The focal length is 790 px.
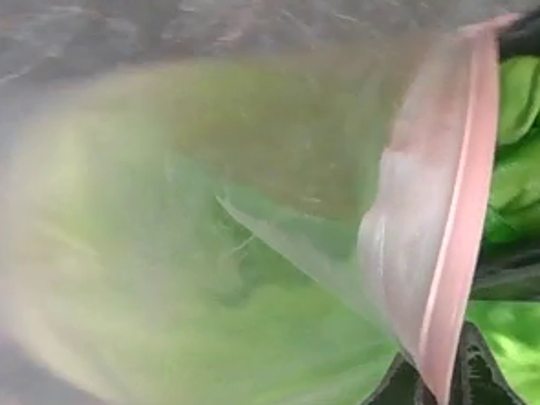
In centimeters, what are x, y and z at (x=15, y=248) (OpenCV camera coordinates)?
(-9.3, 1.8, 32.7)

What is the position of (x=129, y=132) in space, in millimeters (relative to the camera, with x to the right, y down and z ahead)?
(-55, -28, 346)

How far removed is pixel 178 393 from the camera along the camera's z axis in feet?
1.01

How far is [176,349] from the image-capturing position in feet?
1.02

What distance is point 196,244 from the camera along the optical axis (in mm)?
322

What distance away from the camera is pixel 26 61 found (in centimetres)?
35.0

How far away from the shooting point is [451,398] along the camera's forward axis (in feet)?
0.34

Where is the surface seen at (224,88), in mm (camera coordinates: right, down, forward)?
(-18, -49, 359)

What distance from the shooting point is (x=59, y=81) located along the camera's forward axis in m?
0.35

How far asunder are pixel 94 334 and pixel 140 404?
1.26 inches

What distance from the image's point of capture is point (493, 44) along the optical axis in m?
0.17

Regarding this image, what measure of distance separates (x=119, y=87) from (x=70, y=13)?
0.04 m

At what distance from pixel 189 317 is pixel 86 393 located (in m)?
0.05

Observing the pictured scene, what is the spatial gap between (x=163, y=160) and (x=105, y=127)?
0.03m

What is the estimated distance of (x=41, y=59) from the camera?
0.35 m

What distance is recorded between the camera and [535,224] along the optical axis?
0.16m

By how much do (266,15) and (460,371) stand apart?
0.28 metres

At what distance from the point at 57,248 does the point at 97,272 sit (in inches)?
0.69
